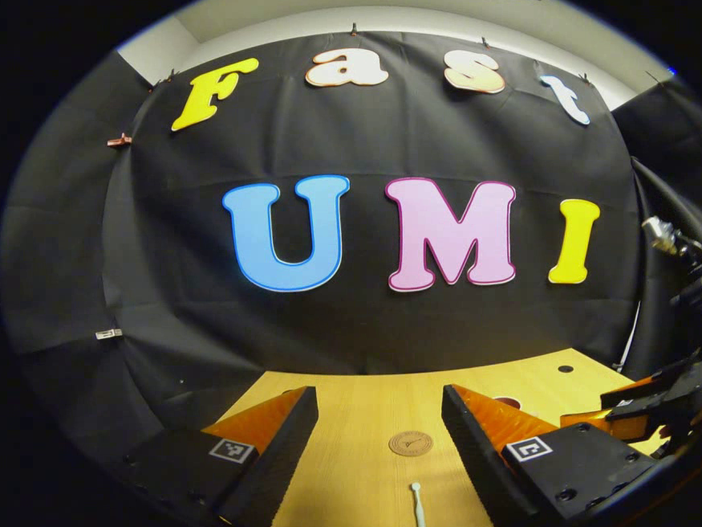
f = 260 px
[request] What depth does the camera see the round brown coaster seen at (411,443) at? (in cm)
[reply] About 40.1cm
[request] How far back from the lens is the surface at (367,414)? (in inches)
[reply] About 20.8in
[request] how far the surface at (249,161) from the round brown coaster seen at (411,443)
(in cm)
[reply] About 87.0cm
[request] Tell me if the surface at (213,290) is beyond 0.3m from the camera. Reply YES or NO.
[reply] YES
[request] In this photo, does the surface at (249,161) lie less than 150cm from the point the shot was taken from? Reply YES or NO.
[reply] YES
